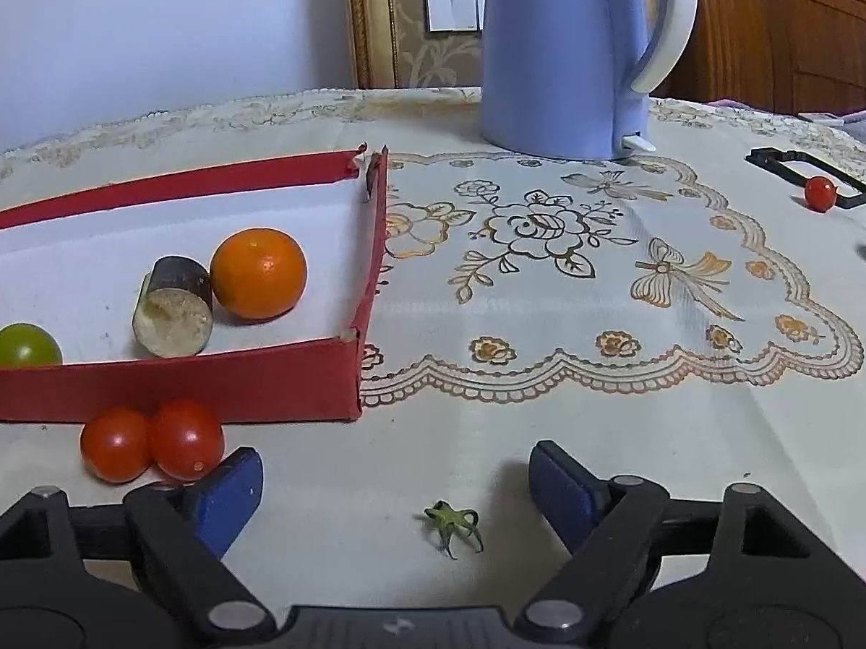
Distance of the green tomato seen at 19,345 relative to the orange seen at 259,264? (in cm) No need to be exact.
11
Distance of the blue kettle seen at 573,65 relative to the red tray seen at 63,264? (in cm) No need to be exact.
38
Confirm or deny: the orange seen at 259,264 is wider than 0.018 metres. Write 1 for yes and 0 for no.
1
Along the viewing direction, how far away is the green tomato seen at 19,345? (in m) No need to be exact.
0.18
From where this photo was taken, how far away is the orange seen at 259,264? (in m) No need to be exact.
0.22
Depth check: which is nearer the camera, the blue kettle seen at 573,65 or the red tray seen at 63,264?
red tray
